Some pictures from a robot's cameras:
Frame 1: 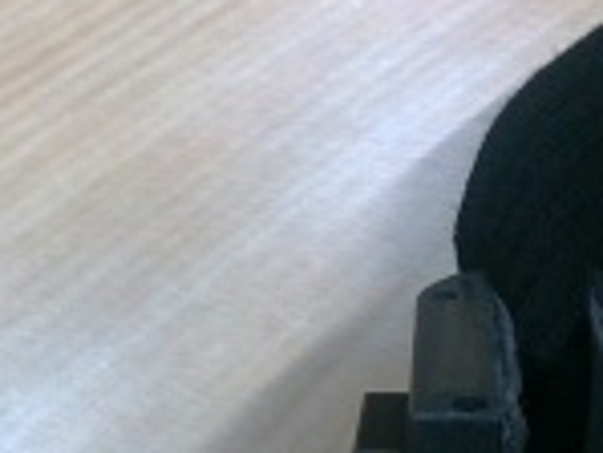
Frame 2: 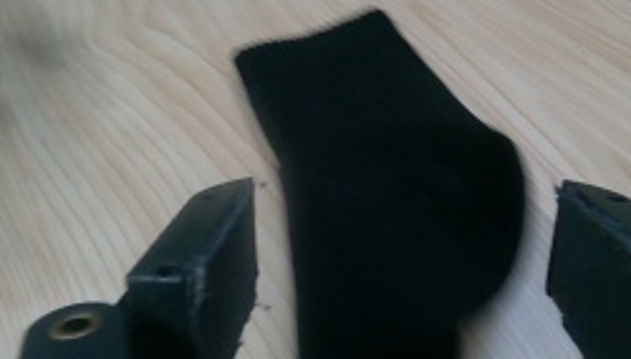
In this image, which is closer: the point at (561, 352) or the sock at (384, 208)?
The point at (561, 352)
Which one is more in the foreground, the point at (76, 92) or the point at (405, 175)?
The point at (405, 175)
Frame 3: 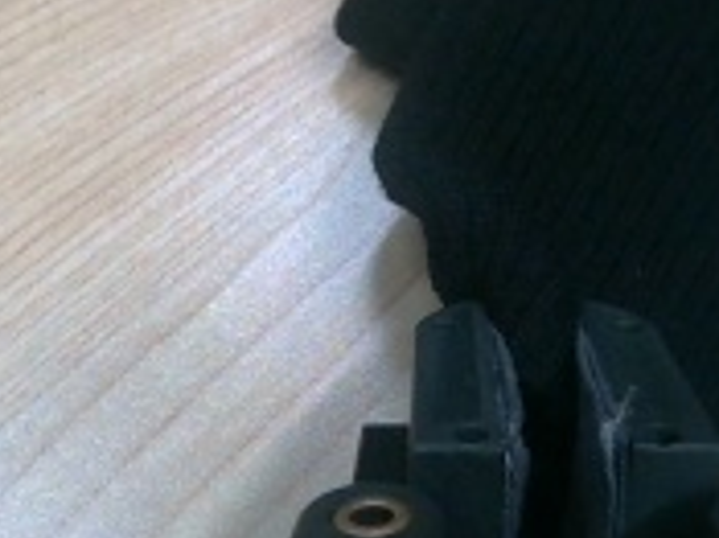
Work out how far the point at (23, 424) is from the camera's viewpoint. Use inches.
4.4 inches
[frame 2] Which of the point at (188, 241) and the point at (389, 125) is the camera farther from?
The point at (389, 125)
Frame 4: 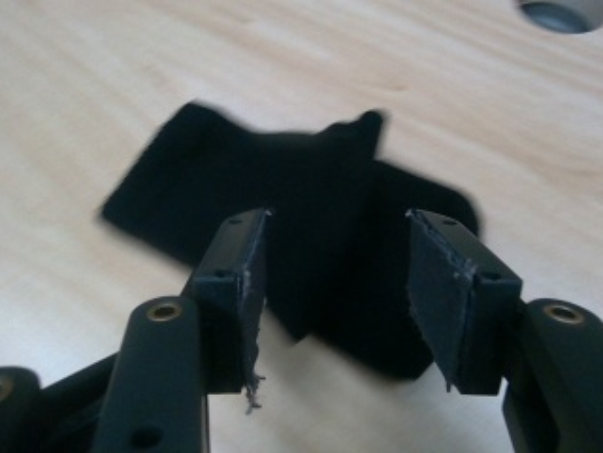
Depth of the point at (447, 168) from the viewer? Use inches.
7.2 inches
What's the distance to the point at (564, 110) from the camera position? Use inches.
7.6 inches
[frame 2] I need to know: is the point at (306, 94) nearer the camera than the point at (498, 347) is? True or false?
False
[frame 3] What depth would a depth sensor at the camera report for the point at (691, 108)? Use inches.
4.4 inches
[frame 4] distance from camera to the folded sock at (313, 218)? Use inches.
6.6 inches
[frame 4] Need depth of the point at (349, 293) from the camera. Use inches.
6.1 inches
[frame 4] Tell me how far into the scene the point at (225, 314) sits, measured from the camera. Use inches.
3.0 inches
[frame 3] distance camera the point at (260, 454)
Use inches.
4.4 inches
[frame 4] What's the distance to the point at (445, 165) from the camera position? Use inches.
7.2 inches
